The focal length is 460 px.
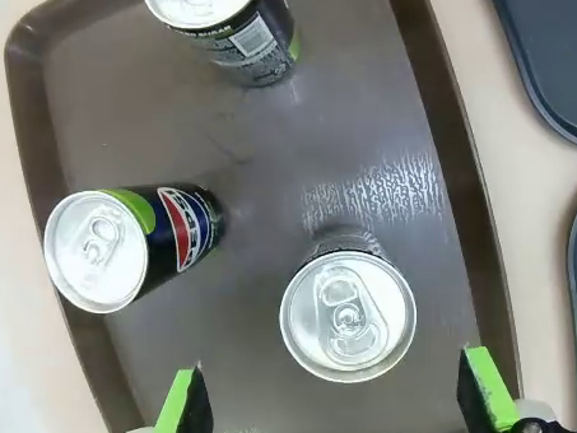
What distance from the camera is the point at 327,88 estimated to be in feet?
0.95

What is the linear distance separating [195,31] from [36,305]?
0.25m

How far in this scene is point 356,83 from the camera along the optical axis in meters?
0.29

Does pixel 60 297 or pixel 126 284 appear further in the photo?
pixel 60 297

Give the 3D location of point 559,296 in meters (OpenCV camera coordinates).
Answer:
(0.198, 0.056, 0.293)

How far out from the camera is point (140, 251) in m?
0.18

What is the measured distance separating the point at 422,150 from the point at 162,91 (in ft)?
0.57

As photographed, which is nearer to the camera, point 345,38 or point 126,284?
point 126,284

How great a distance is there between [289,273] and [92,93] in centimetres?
18.2

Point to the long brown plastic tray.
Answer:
(398, 173)

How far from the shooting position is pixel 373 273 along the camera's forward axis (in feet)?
0.57

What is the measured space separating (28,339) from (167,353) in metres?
0.12

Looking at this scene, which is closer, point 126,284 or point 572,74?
point 126,284

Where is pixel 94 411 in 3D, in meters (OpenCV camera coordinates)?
(-0.153, 0.153, 0.321)

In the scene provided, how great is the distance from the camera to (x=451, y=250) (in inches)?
11.58

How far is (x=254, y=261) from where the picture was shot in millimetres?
294

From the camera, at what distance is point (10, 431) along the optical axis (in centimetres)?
33.3

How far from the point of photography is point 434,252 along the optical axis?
29.4 centimetres
